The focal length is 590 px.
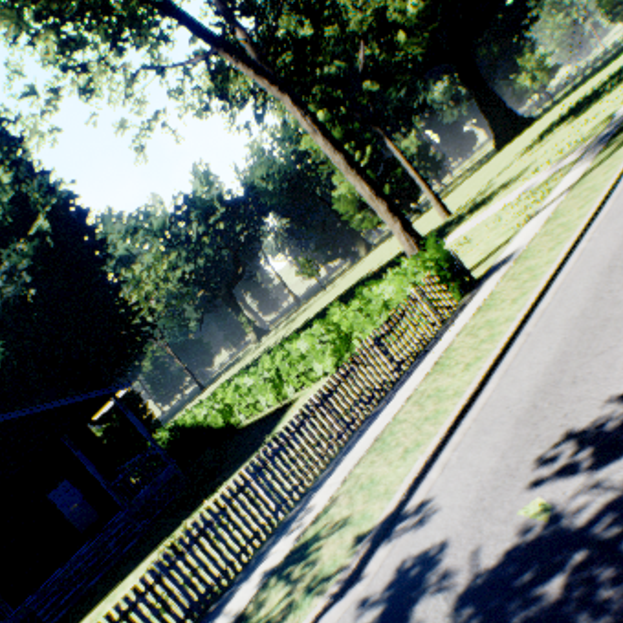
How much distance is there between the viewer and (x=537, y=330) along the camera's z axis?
36.3 feet

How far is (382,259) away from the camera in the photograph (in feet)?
187

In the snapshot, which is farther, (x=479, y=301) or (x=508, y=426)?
(x=479, y=301)

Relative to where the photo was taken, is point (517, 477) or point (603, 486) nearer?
point (603, 486)

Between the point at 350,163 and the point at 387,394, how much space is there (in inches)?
368

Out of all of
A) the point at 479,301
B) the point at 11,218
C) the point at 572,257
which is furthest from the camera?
the point at 11,218

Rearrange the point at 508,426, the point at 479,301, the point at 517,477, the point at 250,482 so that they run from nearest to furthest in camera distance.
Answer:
the point at 517,477 < the point at 508,426 < the point at 250,482 < the point at 479,301

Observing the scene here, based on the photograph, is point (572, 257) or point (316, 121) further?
point (316, 121)

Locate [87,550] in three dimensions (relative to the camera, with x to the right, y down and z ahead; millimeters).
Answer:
(-7755, 8262, 18684)

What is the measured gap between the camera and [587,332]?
31.1 feet

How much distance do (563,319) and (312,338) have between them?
37.0 feet

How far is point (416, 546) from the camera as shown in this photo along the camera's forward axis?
700cm

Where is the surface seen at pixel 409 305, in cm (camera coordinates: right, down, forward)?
(253, -5, 1592)

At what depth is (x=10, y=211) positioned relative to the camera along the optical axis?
1344 inches

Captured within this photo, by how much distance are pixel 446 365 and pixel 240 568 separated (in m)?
5.92

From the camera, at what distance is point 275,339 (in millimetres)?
64539

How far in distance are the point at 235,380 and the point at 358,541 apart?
17.3 m

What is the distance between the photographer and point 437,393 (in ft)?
37.2

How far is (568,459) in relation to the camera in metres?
6.62

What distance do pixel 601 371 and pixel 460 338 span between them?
568cm

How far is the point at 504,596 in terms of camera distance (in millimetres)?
5218

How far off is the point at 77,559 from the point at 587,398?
680 inches

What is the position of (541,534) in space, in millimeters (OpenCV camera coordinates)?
(2255, 2221, 5719)
